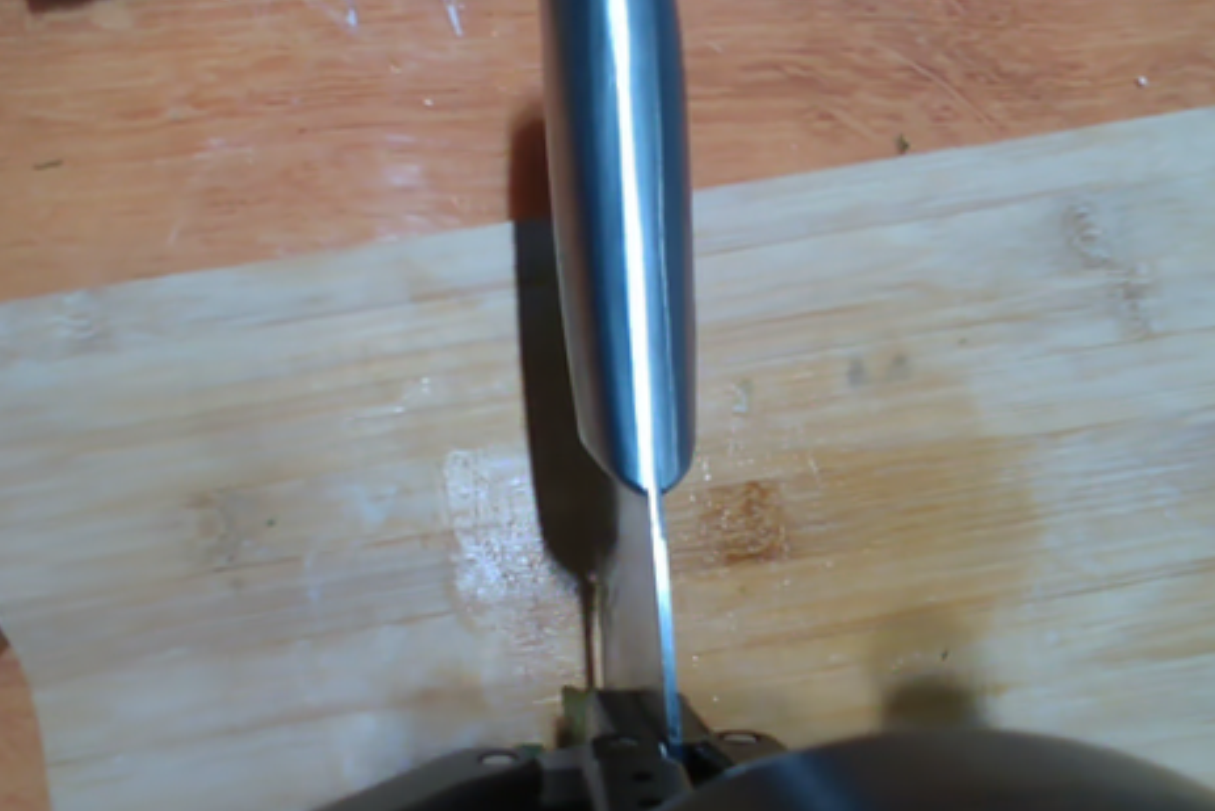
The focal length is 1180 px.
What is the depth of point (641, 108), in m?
0.184
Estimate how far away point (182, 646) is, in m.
0.279
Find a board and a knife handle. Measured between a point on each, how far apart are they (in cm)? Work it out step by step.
Board: pixel (295, 494), depth ≈ 28.3 cm
Knife handle: pixel (615, 90), depth ≈ 18.4 cm
Gap across the image ≈ 9.1 cm
Depth gap = 28.3 - 18.4 = 9.9 cm
Total distance = sqrt(gap across the image^2 + depth gap^2) = sqrt(9.1^2 + 9.9^2) = 13.4 cm
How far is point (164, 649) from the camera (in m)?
0.279
